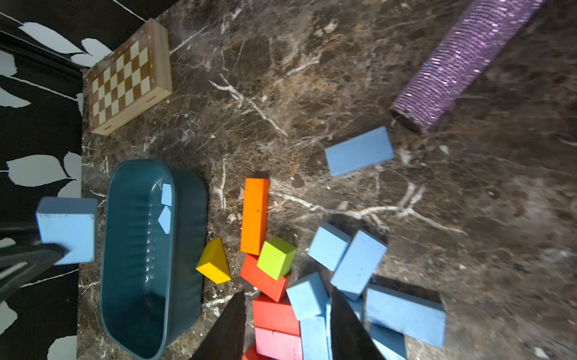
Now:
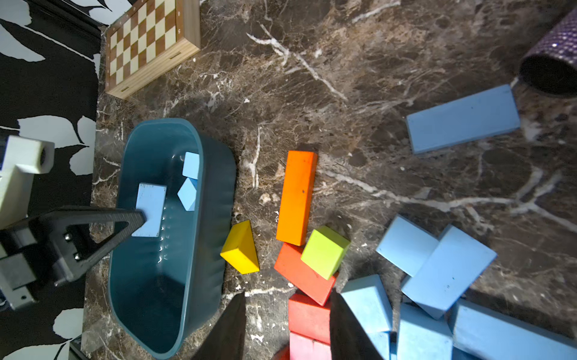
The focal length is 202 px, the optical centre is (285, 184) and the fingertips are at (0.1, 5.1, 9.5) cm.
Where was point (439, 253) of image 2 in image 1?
[351, 250]
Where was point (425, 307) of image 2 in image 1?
[346, 293]
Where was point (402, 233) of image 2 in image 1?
[324, 238]
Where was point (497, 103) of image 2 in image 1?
[379, 139]
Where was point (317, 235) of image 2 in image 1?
[267, 245]
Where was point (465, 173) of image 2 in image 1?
[369, 189]
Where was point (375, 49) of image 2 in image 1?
[304, 96]
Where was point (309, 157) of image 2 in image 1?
[261, 182]
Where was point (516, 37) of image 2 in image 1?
[392, 90]
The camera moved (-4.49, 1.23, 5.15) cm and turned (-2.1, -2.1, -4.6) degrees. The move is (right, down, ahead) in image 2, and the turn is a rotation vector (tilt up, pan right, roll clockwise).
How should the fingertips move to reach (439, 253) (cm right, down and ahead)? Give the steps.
In image 1: (351, 250)
Lens distortion: small
Without the rotation = (351, 250) rotated by (2.1, 2.1, 4.6) degrees = (353, 248)
Shift in x = 353 - 439 = -86 px
Pixels from centre = 353 - 285 = 68 px
Depth = (focal length × move right - pixels from centre × move ahead) / shift = (202 × (-4.49) - 68 × 5.15) / (-86) = (-906.98 - 350.2) / (-86) = -1257.18 / (-86) = 14.6 cm
Right of the camera ≈ 11.1 cm
Down from the camera ≈ 4.6 cm
Offset = (right, down, depth) - fingertips = (11.1, 4.6, 14.6) - (0.1, 5.1, 9.5) = (11.0, -0.5, 5.1) cm
Is that point where the fingertips would close? no
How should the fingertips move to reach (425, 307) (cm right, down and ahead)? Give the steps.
In image 1: (346, 293)
Lens distortion: small
Without the rotation = (346, 293) rotated by (2.1, 2.1, 4.6) degrees = (344, 290)
Shift in x = 344 - 425 = -81 px
Pixels from centre = 344 - 285 = 59 px
Depth = (focal length × move right - pixels from centre × move ahead) / shift = (202 × (-4.49) - 59 × 5.15) / (-81) = (-906.98 - 303.85) / (-81) = -1210.83 / (-81) = 14.9 cm
Right of the camera ≈ 10.4 cm
Down from the camera ≈ 8.5 cm
Offset = (right, down, depth) - fingertips = (10.4, 8.5, 14.9) - (0.1, 5.1, 9.5) = (10.3, 3.4, 5.4) cm
Is that point where the fingertips would close? no
